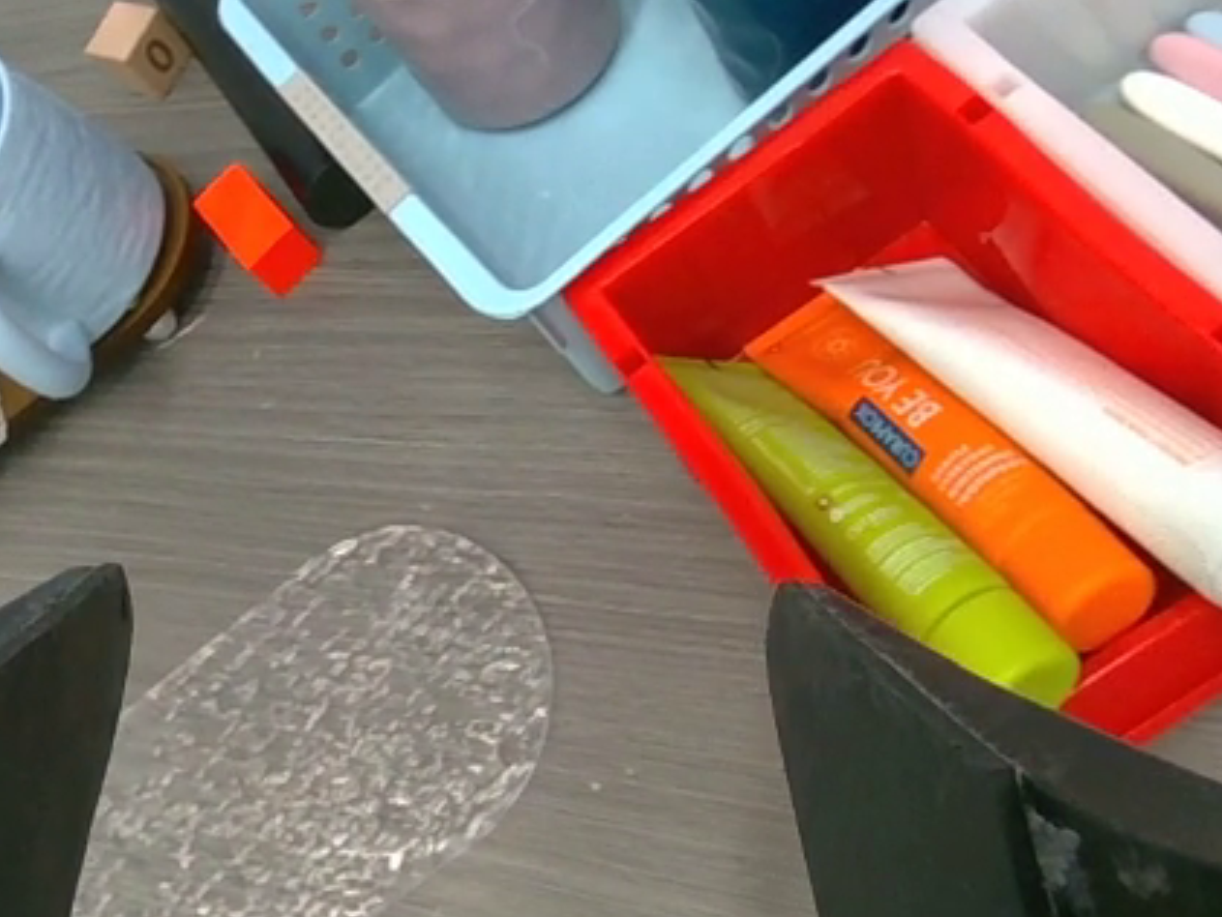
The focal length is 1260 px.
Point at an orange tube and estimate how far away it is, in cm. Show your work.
Pixel: (991, 491)
Edge pixels: (926, 503), (994, 428)
Size in the image = sqrt((994 - 926)^2 + (503 - 428)^2) = 101 px
Real size ≈ 2.6 cm
Depth = focal length * real size / size in the image = 1260 * 2.6 / 101 = 32.4 cm
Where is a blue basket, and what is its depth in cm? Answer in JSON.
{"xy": [512, 201], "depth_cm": 47.6}
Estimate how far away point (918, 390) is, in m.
0.35
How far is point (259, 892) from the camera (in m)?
0.42
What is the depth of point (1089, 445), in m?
0.30
